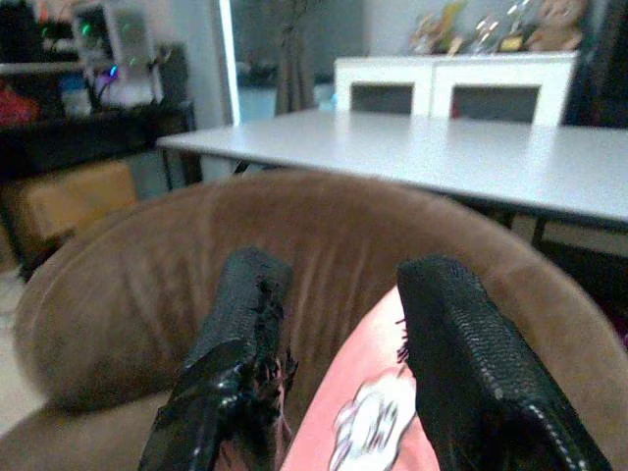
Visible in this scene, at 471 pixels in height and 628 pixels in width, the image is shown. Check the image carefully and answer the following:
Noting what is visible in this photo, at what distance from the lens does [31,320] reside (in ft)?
1.97

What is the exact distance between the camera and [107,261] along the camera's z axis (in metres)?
0.64

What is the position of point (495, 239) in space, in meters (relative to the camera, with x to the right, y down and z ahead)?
(0.216, 0.010, 0.477)

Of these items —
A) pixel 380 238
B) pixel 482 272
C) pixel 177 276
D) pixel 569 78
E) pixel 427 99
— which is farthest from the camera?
pixel 427 99

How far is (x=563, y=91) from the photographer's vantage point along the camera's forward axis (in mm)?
1030

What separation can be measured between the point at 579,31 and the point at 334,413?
146.8 centimetres

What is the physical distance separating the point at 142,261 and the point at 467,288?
0.65 meters

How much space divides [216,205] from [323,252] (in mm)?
220

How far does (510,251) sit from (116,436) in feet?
2.02

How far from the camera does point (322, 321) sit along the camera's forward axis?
0.56m

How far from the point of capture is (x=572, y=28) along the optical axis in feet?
4.12

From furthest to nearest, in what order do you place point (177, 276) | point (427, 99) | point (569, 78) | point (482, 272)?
point (427, 99), point (569, 78), point (177, 276), point (482, 272)

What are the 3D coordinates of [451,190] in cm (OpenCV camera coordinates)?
(20.5, -6.1, 59.6)

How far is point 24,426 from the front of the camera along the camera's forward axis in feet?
2.10

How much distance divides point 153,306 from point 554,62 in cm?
110.5

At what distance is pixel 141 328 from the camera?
2.139ft

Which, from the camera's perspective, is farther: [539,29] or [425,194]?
[539,29]

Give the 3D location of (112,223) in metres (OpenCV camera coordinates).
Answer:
(-0.343, -0.014, 0.671)

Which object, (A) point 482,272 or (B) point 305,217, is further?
(B) point 305,217

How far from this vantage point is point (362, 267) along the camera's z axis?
533mm

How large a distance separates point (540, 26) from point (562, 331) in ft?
4.29

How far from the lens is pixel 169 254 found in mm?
657

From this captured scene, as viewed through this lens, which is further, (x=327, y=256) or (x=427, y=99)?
(x=427, y=99)
